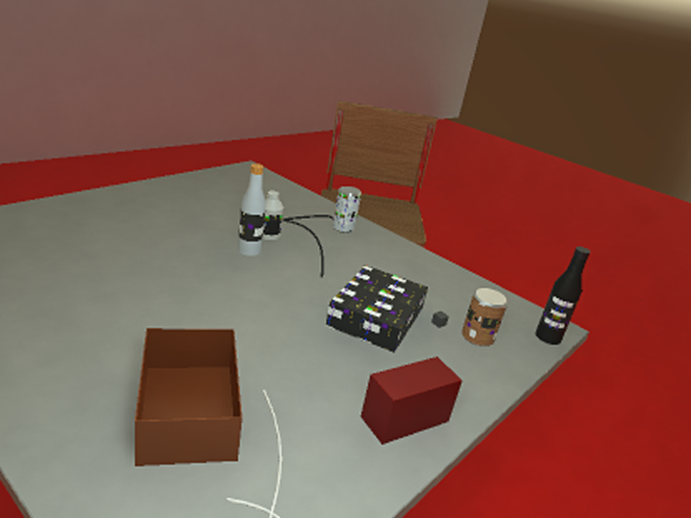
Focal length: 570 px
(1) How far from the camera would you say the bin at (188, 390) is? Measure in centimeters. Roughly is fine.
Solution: 100
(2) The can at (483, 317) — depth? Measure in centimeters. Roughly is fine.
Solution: 123
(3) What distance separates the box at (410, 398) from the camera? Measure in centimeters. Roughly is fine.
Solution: 94
